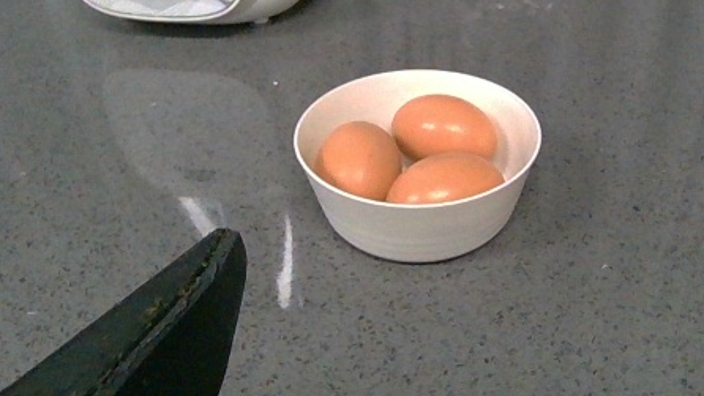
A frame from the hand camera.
How far off is the white bowl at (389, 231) from the hand's fingertips?
A) 36.3 centimeters B) 17.6 centimeters
B
How far are the fingers' ends from the egg at (444, 177)?
A) 37.7 centimeters B) 8.2 centimeters C) 17.6 centimeters D) 3.9 centimeters
C
